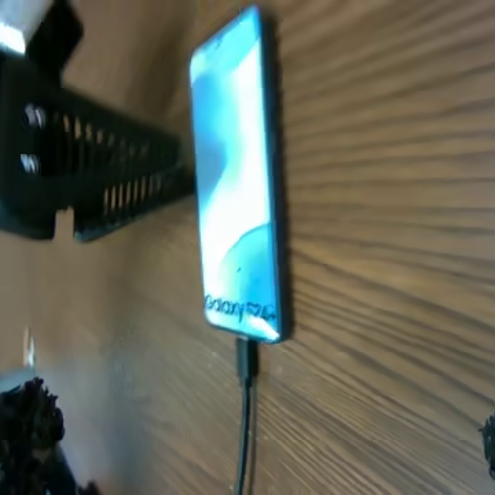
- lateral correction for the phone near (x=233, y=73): left
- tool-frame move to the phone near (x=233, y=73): 2.4 cm left, 5.7 cm up and 16.3 cm forward
